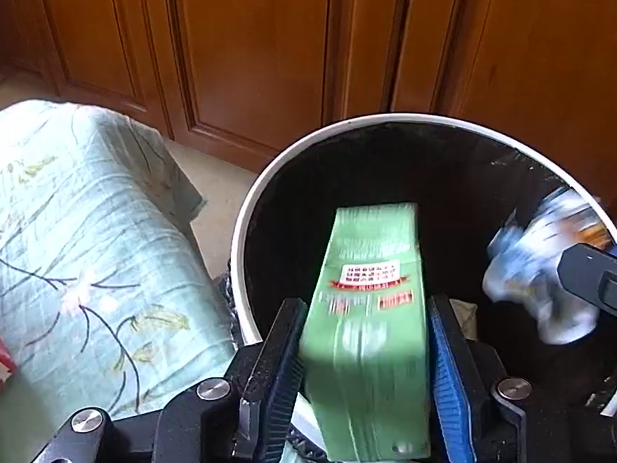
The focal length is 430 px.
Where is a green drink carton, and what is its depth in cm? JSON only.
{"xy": [375, 258], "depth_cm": 13.1}
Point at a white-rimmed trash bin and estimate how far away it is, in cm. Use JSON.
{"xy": [243, 230], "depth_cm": 17.9}
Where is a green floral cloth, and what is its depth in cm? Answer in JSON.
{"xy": [67, 230], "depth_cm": 20.4}
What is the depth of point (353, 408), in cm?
10.5
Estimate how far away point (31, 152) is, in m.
0.240
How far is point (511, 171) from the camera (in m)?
0.258
